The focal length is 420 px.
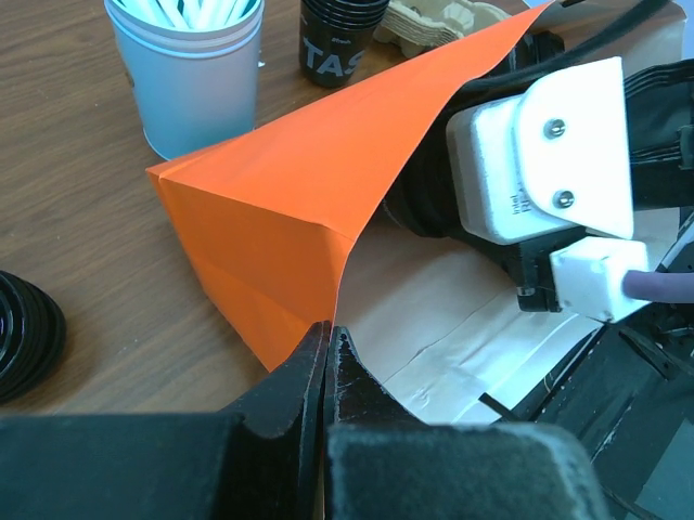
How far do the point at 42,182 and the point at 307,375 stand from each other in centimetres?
38.8

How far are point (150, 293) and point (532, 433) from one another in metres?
0.370

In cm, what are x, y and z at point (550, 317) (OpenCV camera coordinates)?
(20.3, 5.6, 43.4)

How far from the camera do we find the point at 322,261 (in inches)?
5.46

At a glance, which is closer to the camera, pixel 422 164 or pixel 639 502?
pixel 422 164

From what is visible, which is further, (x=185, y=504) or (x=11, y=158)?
(x=11, y=158)

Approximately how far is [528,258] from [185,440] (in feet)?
0.386

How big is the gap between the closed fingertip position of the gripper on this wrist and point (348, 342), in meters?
0.026

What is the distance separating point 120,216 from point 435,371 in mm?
314

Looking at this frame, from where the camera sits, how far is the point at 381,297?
15.68 inches

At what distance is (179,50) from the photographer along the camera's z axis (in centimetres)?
28.5

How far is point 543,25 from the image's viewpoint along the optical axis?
19.5cm

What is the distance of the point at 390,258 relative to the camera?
413mm

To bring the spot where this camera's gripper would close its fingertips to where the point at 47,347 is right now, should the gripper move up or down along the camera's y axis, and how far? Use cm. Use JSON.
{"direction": "down", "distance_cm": 3.2}

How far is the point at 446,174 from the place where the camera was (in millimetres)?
279

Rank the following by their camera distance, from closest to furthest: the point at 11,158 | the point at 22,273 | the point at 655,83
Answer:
the point at 655,83, the point at 22,273, the point at 11,158

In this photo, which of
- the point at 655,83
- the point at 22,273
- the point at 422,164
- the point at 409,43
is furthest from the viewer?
the point at 409,43

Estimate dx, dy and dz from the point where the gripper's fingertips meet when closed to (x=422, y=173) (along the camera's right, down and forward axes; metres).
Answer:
(0.052, -0.082, 0.123)

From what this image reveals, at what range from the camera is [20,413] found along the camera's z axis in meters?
0.300

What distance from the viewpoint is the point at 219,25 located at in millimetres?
323

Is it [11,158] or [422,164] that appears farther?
[11,158]

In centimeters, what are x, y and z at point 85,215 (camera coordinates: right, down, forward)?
(-23.4, -4.2, 36.4)

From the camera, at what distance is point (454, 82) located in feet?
0.464

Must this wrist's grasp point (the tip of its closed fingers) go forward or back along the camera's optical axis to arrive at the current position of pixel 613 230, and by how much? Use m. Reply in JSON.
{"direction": "back", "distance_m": 0.023}

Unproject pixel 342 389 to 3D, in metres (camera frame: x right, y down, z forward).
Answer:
(-0.003, 0.026, 0.089)

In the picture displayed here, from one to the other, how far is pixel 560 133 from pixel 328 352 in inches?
3.48

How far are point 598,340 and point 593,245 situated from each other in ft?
1.294
